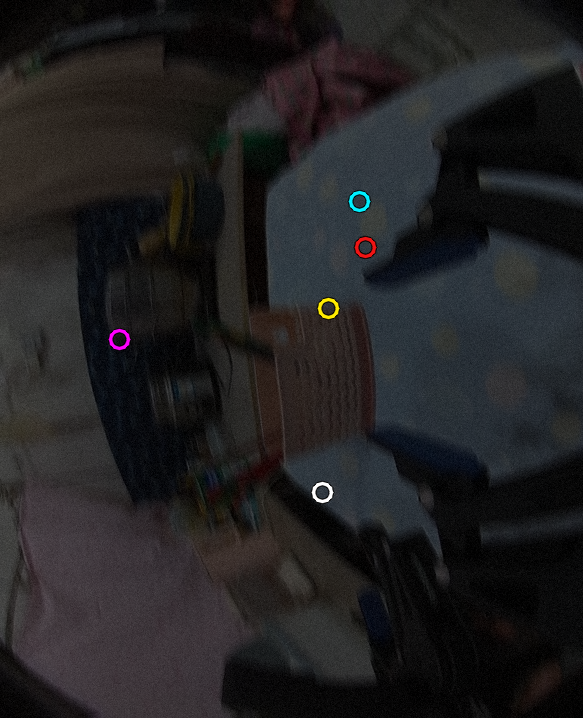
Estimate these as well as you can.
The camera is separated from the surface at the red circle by 347 mm.
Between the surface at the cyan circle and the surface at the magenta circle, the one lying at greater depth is the surface at the magenta circle.
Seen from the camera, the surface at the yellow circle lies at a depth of 352 mm.
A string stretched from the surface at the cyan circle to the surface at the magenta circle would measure 807 mm.
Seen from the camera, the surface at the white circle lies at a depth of 512 mm.
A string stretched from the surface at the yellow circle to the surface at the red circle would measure 99 mm.
